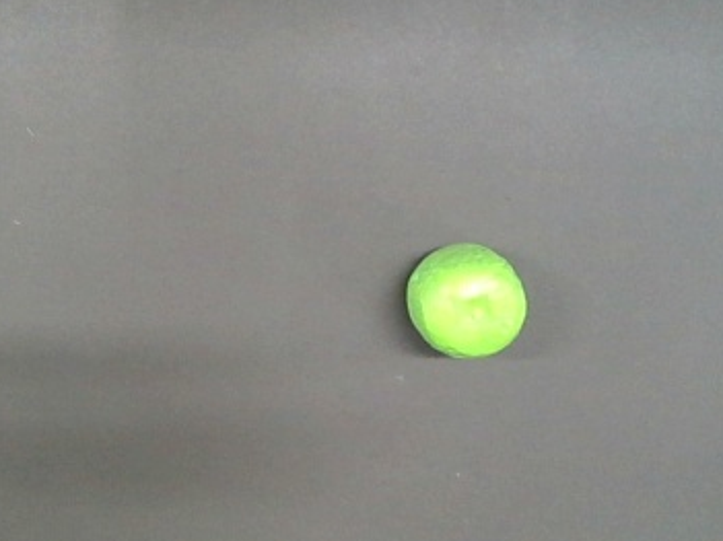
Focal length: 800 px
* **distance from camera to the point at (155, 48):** 20.8 inches
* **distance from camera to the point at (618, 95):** 21.9 inches
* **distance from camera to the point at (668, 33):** 21.7 inches
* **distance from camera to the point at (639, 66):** 21.8 inches
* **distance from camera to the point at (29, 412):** 22.2 inches
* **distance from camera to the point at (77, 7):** 20.5 inches
